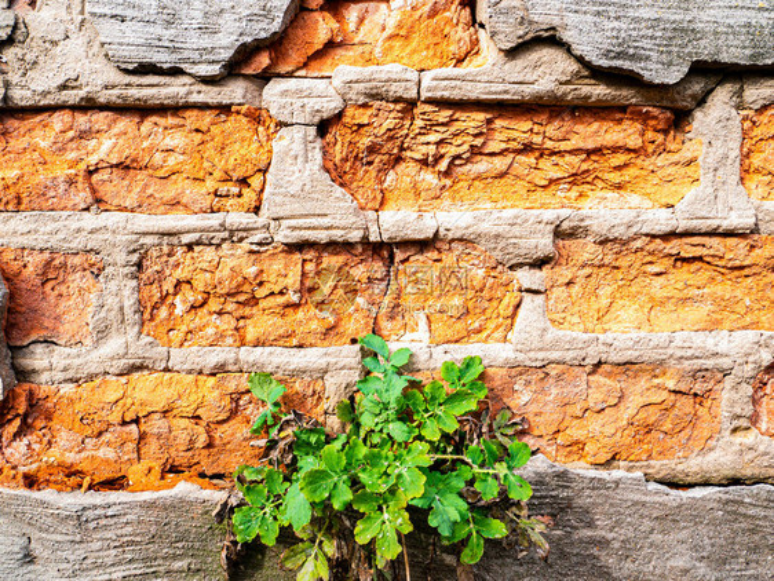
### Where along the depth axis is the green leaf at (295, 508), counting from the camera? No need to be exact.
About 40 cm

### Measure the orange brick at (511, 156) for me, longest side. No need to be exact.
About 25 cm

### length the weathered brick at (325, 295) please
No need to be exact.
About 25 cm

